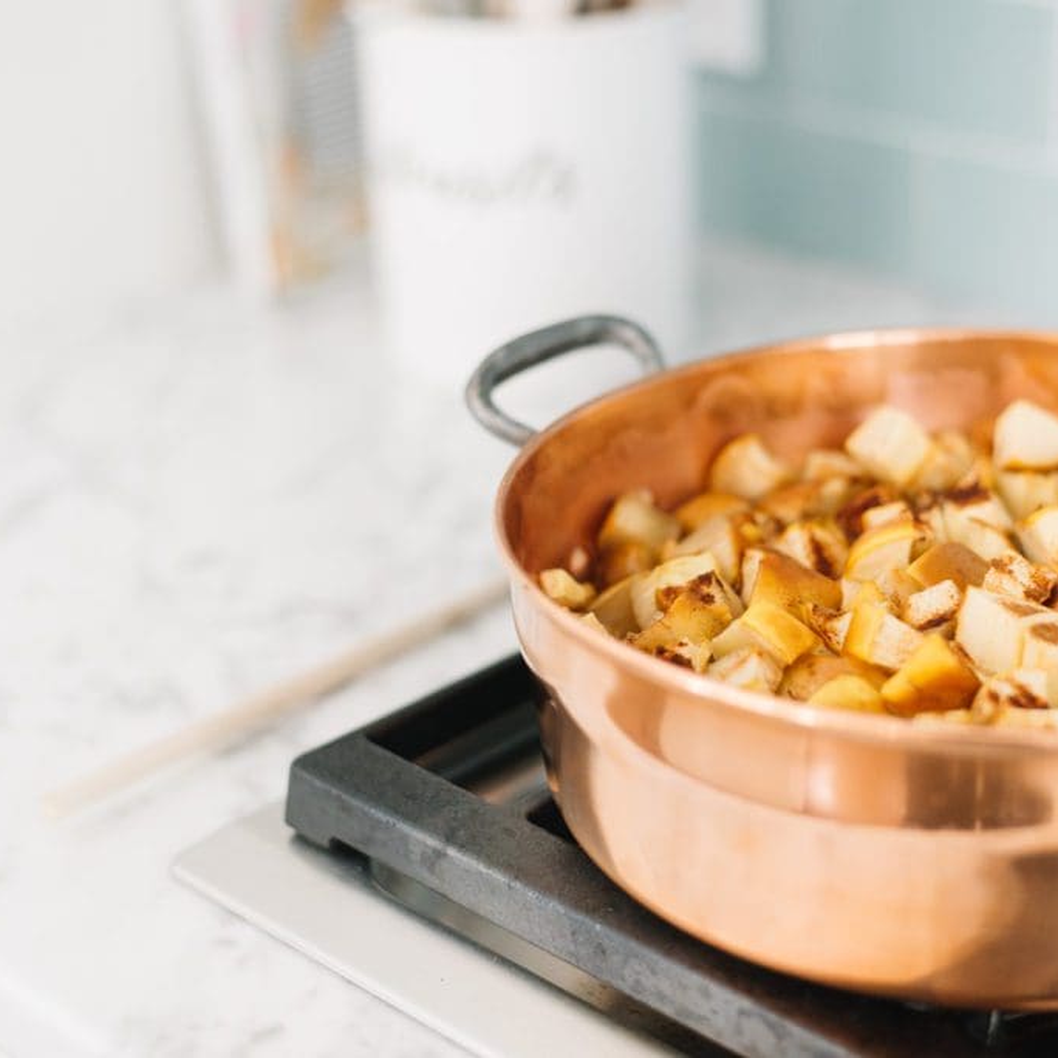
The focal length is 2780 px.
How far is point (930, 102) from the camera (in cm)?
106.5
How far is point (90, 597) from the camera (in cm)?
88.1
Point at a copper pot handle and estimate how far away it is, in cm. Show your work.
Pixel: (546, 351)
Opposite edges: (467, 401), (636, 325)
Size in pixels = √((636 − 467)² + (401 − 325)²) = 185 px
Actual size ≈ 5.2 cm
Depth = focal length × actual size / size in pixels = 2780 × 5.2 / 185 = 78.1 cm
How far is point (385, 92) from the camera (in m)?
0.973
